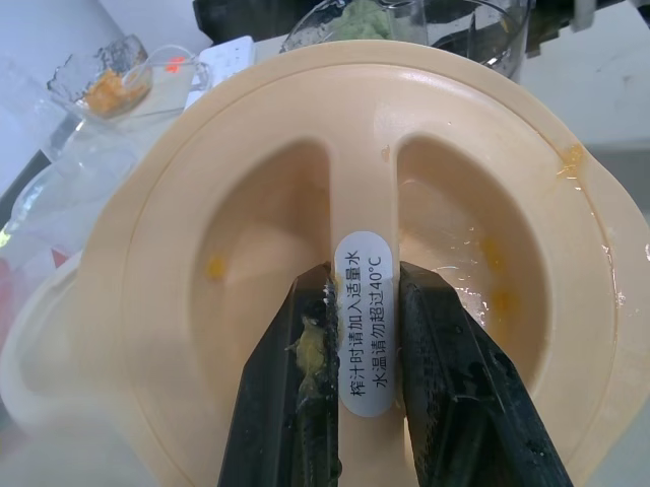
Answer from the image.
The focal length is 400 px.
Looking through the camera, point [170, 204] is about 10.1 centimetres away.
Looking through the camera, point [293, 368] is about 6.4 centimetres away.
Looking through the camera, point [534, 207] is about 10.2 centimetres away.
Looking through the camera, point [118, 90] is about 61.1 centimetres away.
